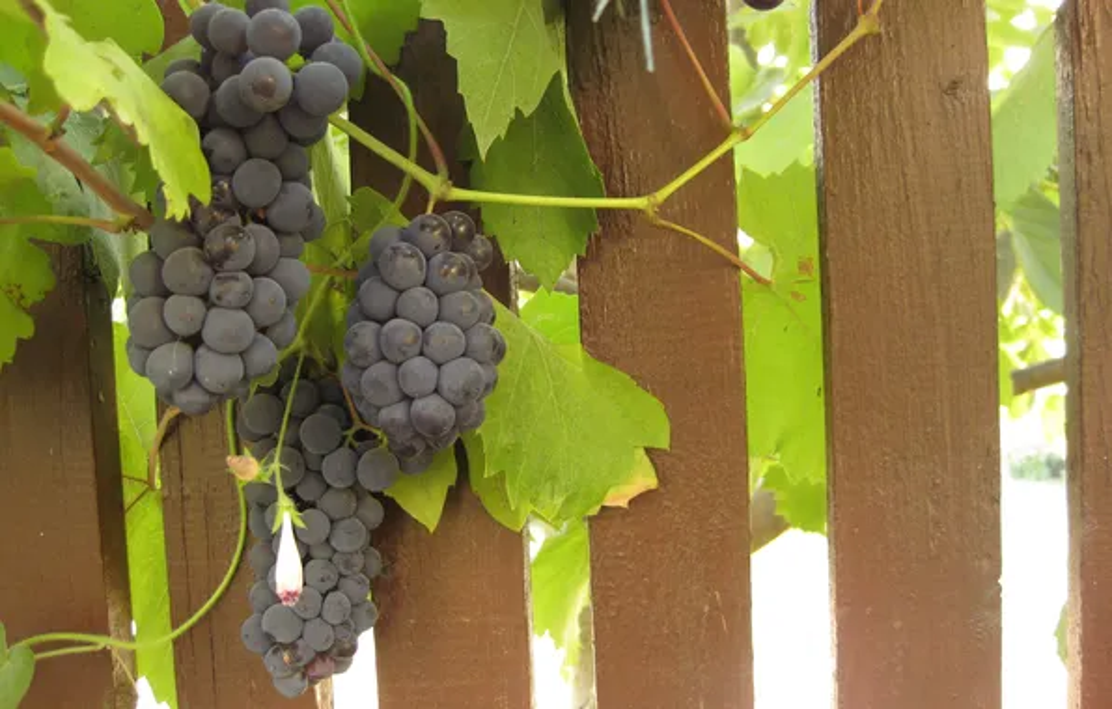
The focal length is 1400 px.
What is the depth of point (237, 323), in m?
0.47
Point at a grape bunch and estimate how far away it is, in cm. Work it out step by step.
Location: (323, 536)
Edge pixels: (290, 361), (308, 685)
Size in pixels = √((308 − 290)² + (685 − 361)²) = 324 px
Actual size ≈ 13.0 cm
Distance from the camera = focal length × actual size / size in pixels = 1400 × 13.0 / 324 = 56.2 cm
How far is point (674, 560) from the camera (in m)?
0.64
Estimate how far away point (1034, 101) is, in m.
0.69
